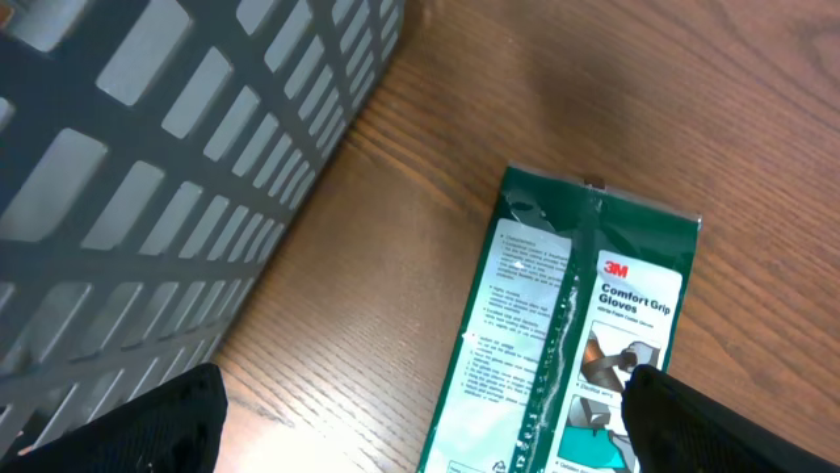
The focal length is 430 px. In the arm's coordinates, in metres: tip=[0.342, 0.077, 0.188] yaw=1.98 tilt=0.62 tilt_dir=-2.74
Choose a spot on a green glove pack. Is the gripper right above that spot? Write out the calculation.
Green glove pack: pixel (584, 270)
Going straight down, the gripper lands at: (419, 334)
Offset right in the picture ≈ 0.109 m
Offset up in the picture ≈ 0.042 m
Picture right, in the arm's axes = (cos(yaw), sin(yaw)) = (cos(1.98), sin(1.98)) = (-0.398, 0.917)
Picture up, in the arm's axes = (-sin(yaw), cos(yaw)) = (-0.917, -0.398)
Move = offset right · picture right + offset up · picture up = 0.109 · (-0.398, 0.917) + 0.042 · (-0.917, -0.398) = (-0.082, 0.083) m
Goal = tip + move = (0.342, 0.077) + (-0.082, 0.083) = (0.260, 0.160) m
Distance to move = √((-0.082)² + 0.083²) = 0.117 m
Lined up (within 0.02 m)? 0.117 ≥ 0.02, so no
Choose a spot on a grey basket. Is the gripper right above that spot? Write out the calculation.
Grey basket: pixel (181, 103)
Going straight down, the gripper lands at: (419, 334)
Offset right in the picture ≈ -0.064 m
Offset up in the picture ≈ 0.070 m
Picture right, in the arm's axes = (cos(yaw), sin(yaw)) = (cos(1.98), sin(1.98)) = (-0.398, 0.917)
Picture up, in the arm's axes = (-sin(yaw), cos(yaw)) = (-0.917, -0.398)
Move = offset right · picture right + offset up · picture up = -0.064 · (-0.398, 0.917) + 0.070 · (-0.917, -0.398) = (-0.039, -0.087) m
Goal = tip + move = (0.342, 0.077) + (-0.039, -0.087) = (0.303, -0.010) m
Distance to move = √((-0.039)² + (-0.087)²) = 0.095 m
Lined up (within 0.02 m)? 0.095 ≥ 0.02, so no
